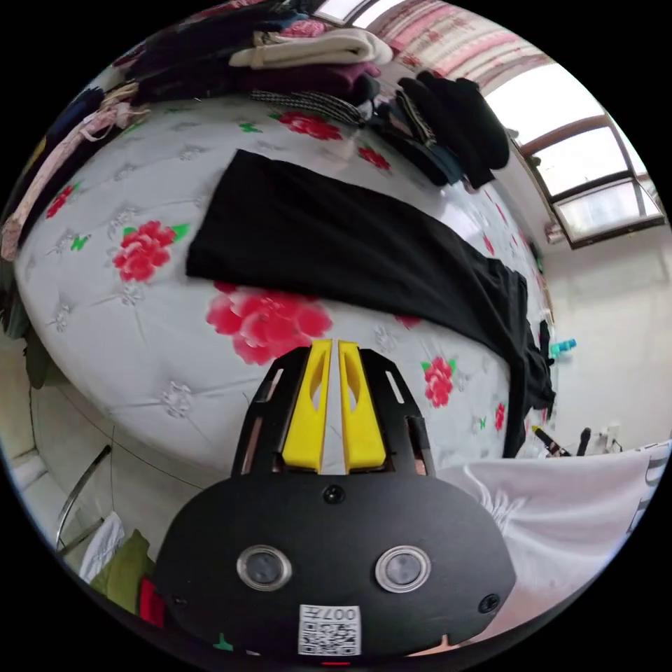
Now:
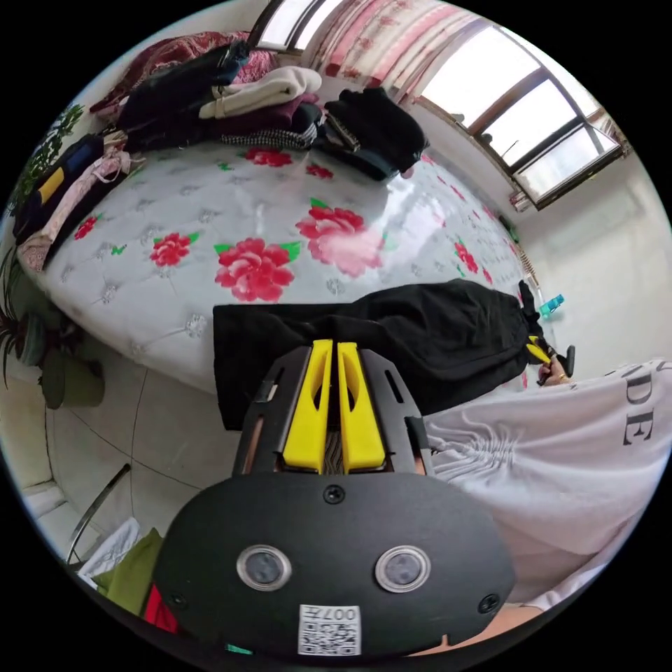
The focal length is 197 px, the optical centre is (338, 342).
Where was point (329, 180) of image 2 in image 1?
[384, 171]
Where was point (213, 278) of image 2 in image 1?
[202, 314]
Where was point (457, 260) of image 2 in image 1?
hidden
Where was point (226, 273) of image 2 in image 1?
[224, 306]
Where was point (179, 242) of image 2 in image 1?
[158, 238]
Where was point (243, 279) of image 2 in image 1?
[252, 321]
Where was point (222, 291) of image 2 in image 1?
[216, 340]
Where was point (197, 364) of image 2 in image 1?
[183, 449]
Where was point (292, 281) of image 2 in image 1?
[328, 329]
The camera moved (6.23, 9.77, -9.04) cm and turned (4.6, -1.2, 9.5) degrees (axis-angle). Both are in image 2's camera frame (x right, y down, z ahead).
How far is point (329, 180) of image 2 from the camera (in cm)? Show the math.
Same point in image 1: (384, 171)
Lens distortion: too large to triangulate
Depth: about 39.9 cm
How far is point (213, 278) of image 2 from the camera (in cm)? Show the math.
Same point in image 1: (202, 314)
Lens distortion: too large to triangulate
Depth: about 23.9 cm
